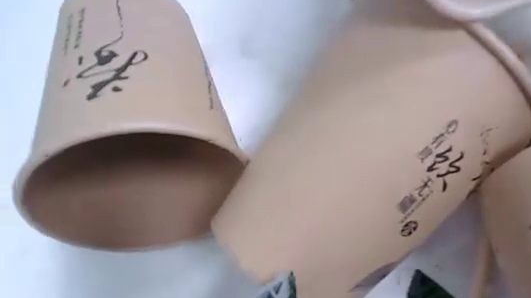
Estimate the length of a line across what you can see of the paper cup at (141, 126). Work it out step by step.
Physical size ≈ 9.7 cm
Endpoints: (110, 248), (174, 0)
Apparent size = √((174 − 110)² + (248 − 0)²) = 256 px
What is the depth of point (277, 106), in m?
0.210
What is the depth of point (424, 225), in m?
0.135
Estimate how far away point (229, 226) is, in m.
0.136
